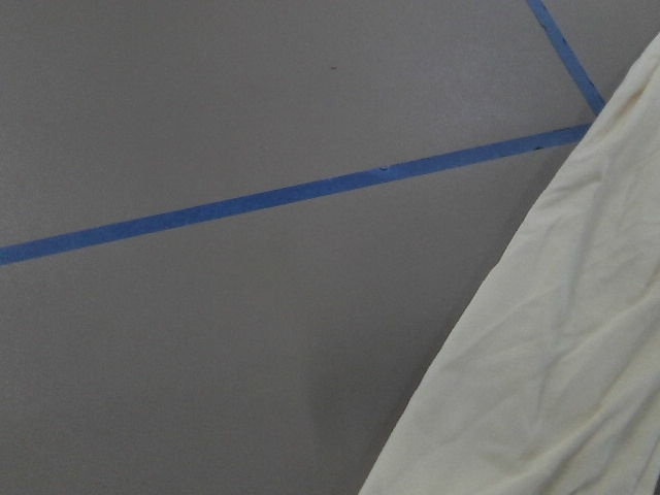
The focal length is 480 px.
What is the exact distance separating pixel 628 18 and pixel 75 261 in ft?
1.19

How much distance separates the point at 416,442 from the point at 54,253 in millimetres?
195

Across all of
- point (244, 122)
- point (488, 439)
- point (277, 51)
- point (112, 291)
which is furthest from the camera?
point (277, 51)

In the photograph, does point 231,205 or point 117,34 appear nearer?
point 231,205

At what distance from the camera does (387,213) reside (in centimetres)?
24.8

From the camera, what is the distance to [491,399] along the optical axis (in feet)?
0.67

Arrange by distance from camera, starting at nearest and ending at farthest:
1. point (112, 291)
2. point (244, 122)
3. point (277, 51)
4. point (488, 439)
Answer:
point (488, 439) < point (112, 291) < point (244, 122) < point (277, 51)

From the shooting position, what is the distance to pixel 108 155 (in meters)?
0.26

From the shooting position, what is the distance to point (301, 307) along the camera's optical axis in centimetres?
22.8

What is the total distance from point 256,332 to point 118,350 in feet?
0.21

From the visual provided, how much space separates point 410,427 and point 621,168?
0.574ft

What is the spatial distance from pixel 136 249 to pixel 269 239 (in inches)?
2.62

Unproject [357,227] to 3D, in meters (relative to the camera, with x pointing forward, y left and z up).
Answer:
(0.245, -0.014, 0.012)

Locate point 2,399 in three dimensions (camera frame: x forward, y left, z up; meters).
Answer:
(0.211, 0.145, -0.066)

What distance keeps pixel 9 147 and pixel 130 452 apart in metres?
0.18

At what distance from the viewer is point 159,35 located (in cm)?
29.9

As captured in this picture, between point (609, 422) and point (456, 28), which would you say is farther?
point (456, 28)

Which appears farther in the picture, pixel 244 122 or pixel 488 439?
pixel 244 122

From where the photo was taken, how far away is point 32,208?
0.817 ft

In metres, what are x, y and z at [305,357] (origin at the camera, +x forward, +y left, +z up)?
(0.219, 0.011, -0.049)

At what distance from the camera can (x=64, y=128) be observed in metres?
0.27

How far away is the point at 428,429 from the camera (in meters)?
0.20

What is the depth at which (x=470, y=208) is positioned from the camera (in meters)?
0.25
